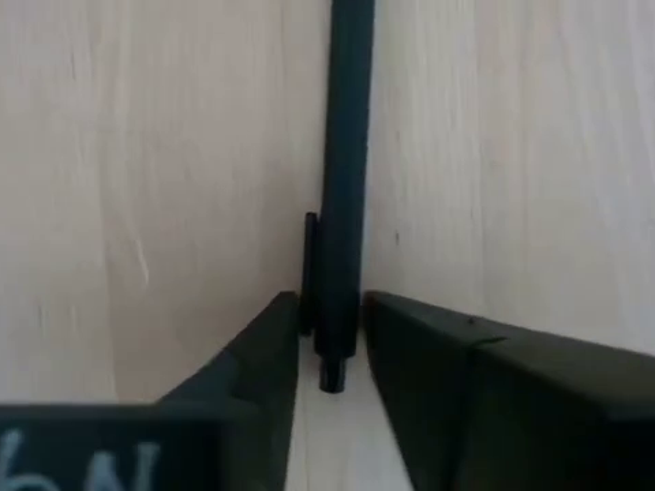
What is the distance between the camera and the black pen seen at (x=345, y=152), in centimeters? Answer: 10.3 cm
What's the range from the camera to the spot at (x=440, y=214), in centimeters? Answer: 11.0 cm
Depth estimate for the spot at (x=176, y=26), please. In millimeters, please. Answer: 100 mm
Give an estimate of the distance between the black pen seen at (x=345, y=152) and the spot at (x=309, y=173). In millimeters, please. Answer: 10 mm
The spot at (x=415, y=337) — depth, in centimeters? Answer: 7.9 cm
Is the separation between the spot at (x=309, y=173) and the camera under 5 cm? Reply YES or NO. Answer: NO
